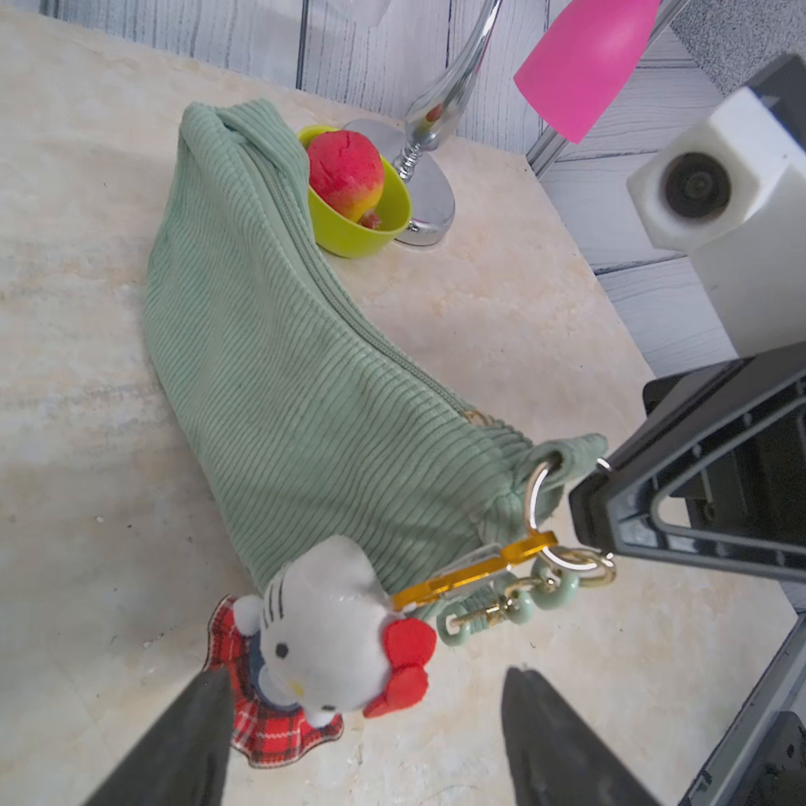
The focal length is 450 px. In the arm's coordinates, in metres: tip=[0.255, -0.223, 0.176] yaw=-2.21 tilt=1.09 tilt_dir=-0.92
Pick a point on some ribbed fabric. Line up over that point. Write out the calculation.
Ribbed fabric: pixel (333, 440)
Where the gripper would land: (285, 693)
Gap right in the image ~ 0.013 m
Gap up in the image ~ 0.080 m
Image right, in the arm's axes = (cos(yaw), sin(yaw)) = (cos(-2.21), sin(-2.21)) = (-0.597, -0.803)
Image up, in the arm's axes = (-sin(yaw), cos(yaw)) = (0.803, -0.597)
Move = gap right * image right + gap up * image up = 0.013 * (-0.597, -0.803) + 0.080 * (0.803, -0.597) = (0.056, -0.058) m
New position = tip + move = (0.255, -0.223) + (0.056, -0.058) = (0.311, -0.281) m
Length of the move = sqrt(0.056**2 + (-0.058)**2) = 0.081 m
Lined up to begin with (within 0.02 m)? 0.081 >= 0.02, so no
